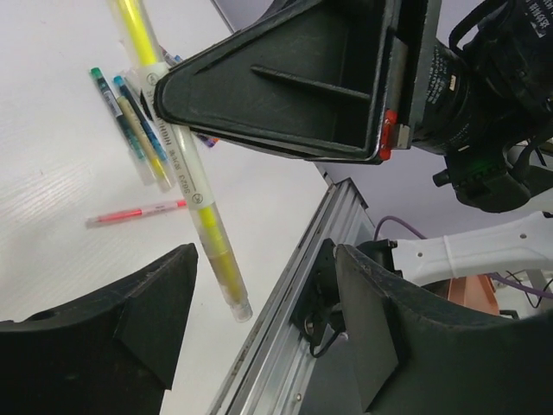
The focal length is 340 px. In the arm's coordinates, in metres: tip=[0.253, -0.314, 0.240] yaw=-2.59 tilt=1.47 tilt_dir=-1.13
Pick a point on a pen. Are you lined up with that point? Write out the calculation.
Pen: pixel (130, 13)
Spot straight below the gripper: (73, 325)
Error right in the image ≈ -0.086 m, ignoring height (the point only appears right of the landing spot because of the viewpoint)
Error up in the image ≈ 0.035 m
Image right, in the arm's axes = (cos(yaw), sin(yaw)) = (cos(-2.59), sin(-2.59)) = (-0.852, -0.524)
Image up, in the arm's axes = (-sin(yaw), cos(yaw)) = (0.524, -0.852)
Move = error right × image right + error up × image up = -0.086 × (-0.852, -0.524) + 0.035 × (0.524, -0.852) = (0.092, 0.015) m
Target = tip + move = (0.253, -0.314) + (0.092, 0.015) = (0.345, -0.299) m
Distance to move = √(0.092² + 0.015²) = 0.093 m
Lined up (within 0.02 m)? 0.093 ≥ 0.02, so no
